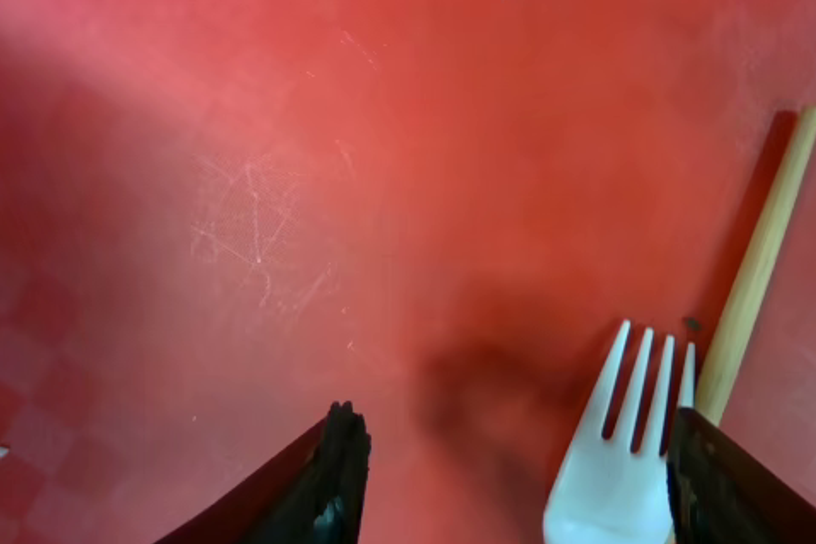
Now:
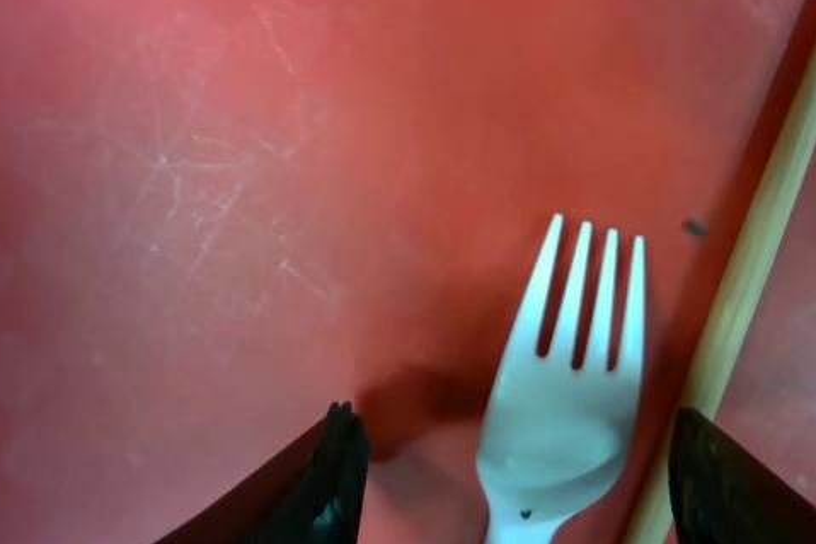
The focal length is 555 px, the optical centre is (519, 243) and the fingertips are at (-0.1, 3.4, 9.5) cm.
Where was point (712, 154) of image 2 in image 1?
[700, 262]
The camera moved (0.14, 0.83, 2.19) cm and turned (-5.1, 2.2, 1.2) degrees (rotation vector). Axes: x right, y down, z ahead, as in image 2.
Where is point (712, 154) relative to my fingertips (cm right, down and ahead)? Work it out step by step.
Same point in image 1: (700, 262)
Lens distortion: small
With the camera's turn undone = (700, 262) rotated by (5.1, -2.2, -1.2) degrees = (677, 209)
Shift in y = 209 − 154 = 55 px
Pixels from centre = 209 − 243 = -34 px
Depth = (focal length × move down − pixels from centre × move ahead) / shift = (555 × 0.83 − (-34) × 2.19) / 55 = (460.65 − (-74.46)) / 55 = 535.11 / 55 = 9.7 cm
Right of the camera = (x − centre x) × depth / focal length = (712 − 519) × 9.7 / 555 = 3.4 cm
Down from the camera = (y − centre y) × depth / focal length = (154 − 243) × 9.7 / 555 = -1.6 cm
From the fingertips = (right, down, depth) − fingertips = (3.4, -1.6, 9.7) − (-0.1, 3.4, 9.5) = (3.5, -5.0, 0.2) cm
Between the fingers? no
